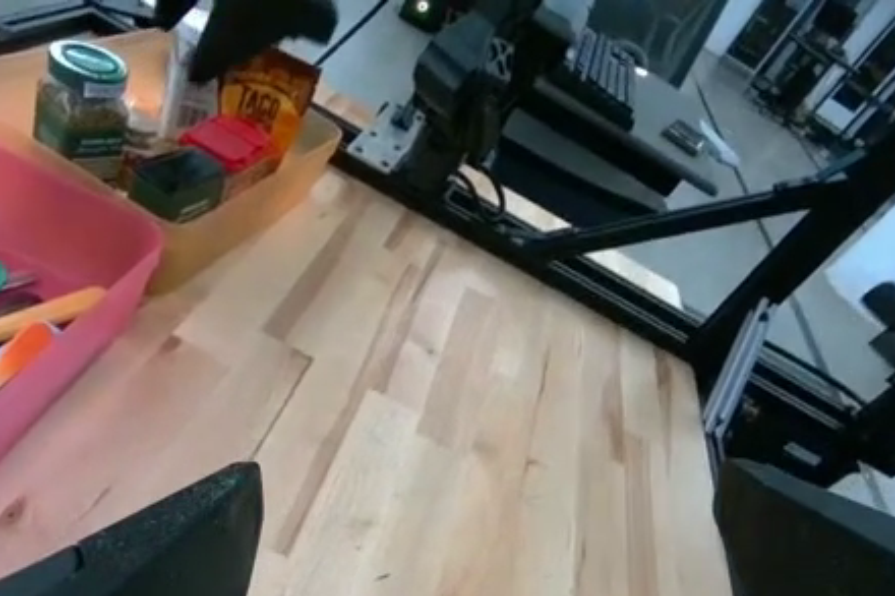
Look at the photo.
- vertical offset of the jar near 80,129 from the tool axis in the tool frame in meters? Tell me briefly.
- Jog 0.059 m up.
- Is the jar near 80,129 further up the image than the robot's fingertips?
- Yes.
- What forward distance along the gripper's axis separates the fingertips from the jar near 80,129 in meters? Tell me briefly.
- Roughly 0.347 m ahead of the tips.
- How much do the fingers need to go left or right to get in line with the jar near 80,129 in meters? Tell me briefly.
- Should be 0.235 m left.
